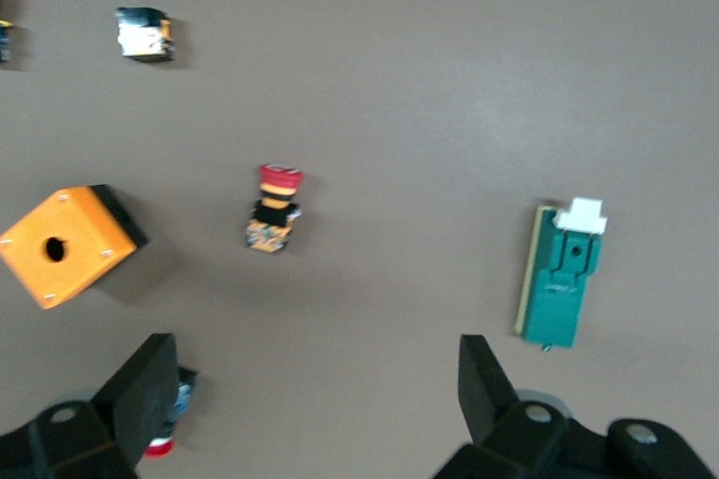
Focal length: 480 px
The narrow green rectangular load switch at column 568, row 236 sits 15.5 inches from the camera.
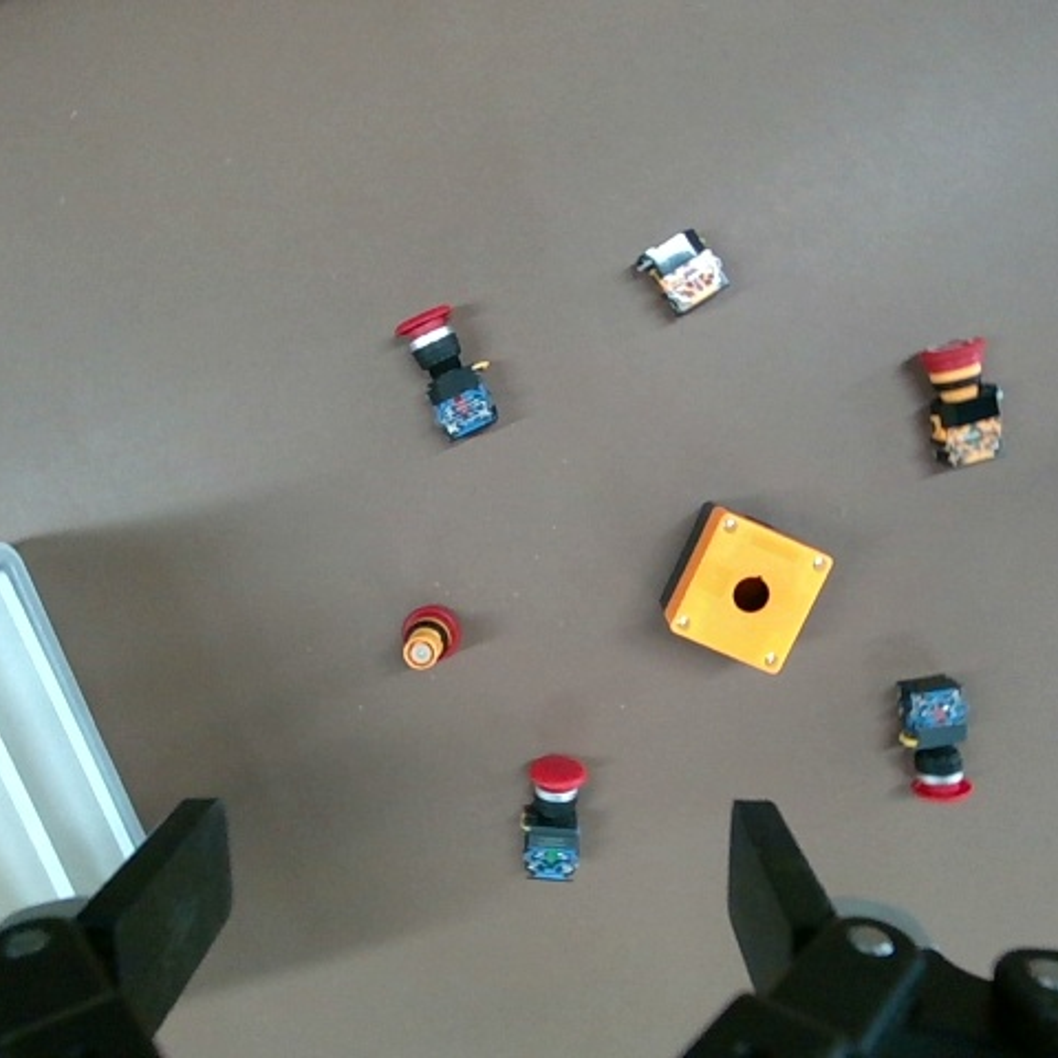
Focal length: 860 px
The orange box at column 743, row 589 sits 20.0 inches from the camera.
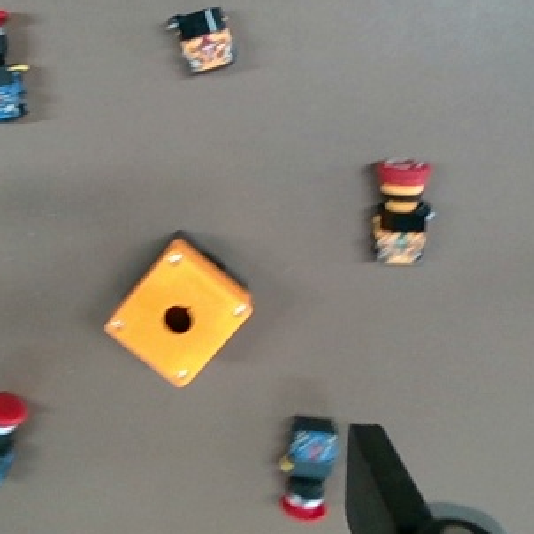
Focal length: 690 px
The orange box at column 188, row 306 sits 18.8 inches from the camera.
